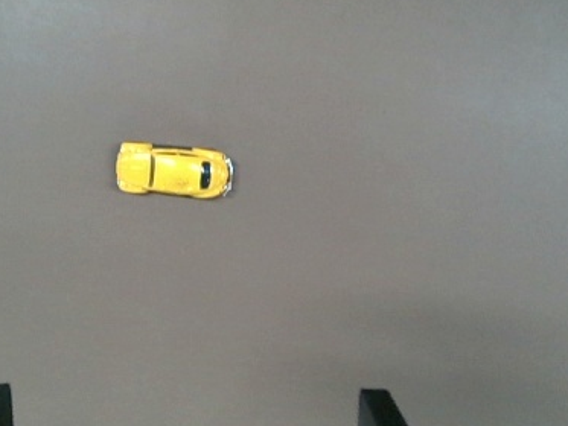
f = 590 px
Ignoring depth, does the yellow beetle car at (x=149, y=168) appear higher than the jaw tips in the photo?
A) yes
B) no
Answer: A
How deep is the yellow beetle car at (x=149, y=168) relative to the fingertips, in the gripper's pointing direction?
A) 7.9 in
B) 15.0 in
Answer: B
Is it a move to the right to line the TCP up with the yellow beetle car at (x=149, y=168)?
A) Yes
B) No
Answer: B
